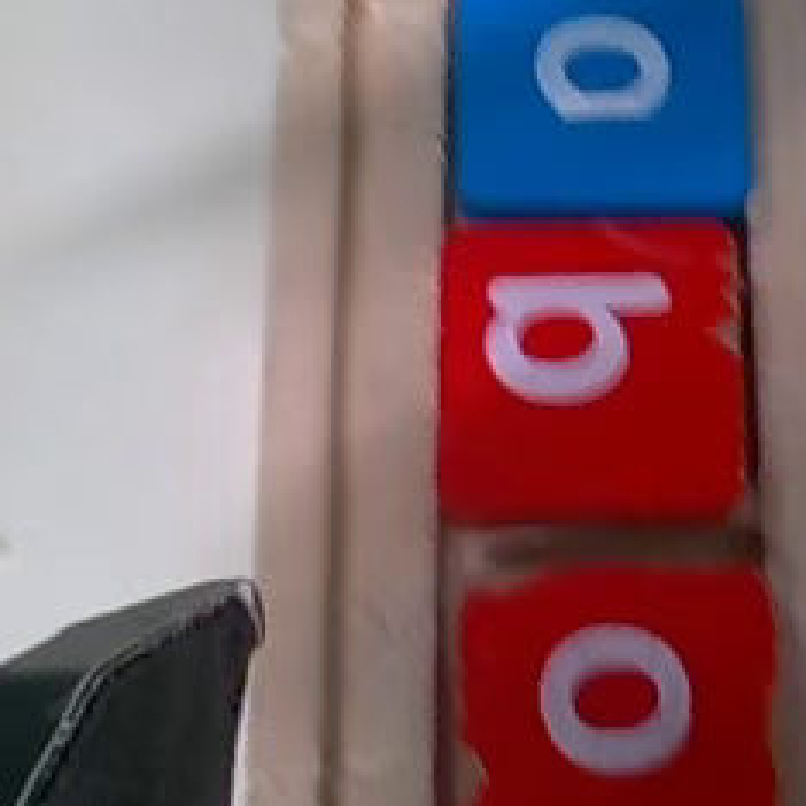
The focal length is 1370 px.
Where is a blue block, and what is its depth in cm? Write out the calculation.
Position in the image: (601, 98)
Opposite edges: (452, 79), (745, 79)
Apparent size = 745 - 452 = 293 px
Actual size ≈ 3.2 cm
Depth = focal length · actual size / apparent size = 1370 · 3.2 / 293 = 15.0 cm
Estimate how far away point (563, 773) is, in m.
0.130
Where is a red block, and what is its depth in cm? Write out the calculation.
Position in the image: (618, 683)
Opposite edges: (463, 734), (770, 727)
Apparent size = √((770 - 463)² + (734 - 727)²) = 307 px
Actual size ≈ 3.0 cm
Depth = focal length · actual size / apparent size = 1370 · 3.0 / 307 = 13.4 cm
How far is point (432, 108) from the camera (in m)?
0.160
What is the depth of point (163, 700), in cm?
8.4
